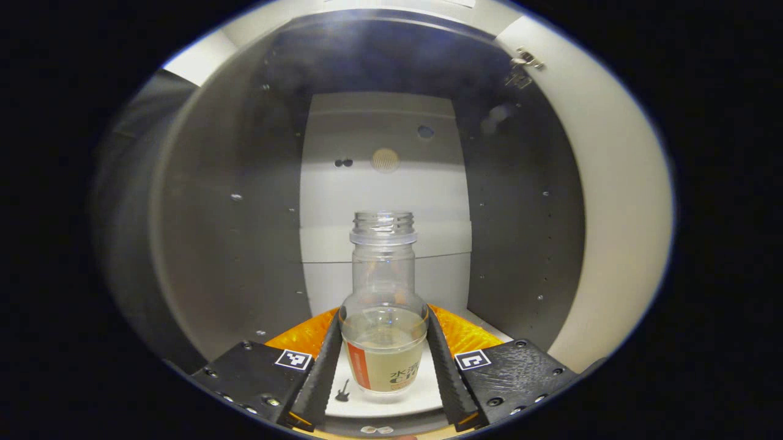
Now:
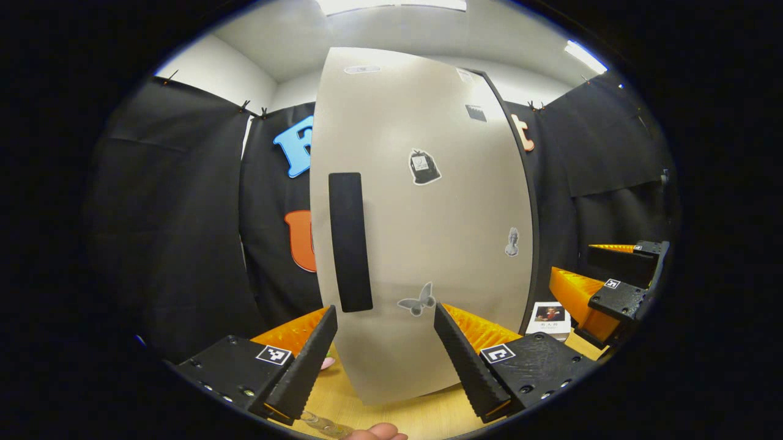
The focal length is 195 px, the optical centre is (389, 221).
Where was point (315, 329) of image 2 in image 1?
on the gripper
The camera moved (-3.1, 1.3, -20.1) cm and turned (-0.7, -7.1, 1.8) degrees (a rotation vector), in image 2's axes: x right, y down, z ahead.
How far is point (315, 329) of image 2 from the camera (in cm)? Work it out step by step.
In image 1: it moves with the camera, so can't triangulate
Depth by eye ≈ 9.9 cm
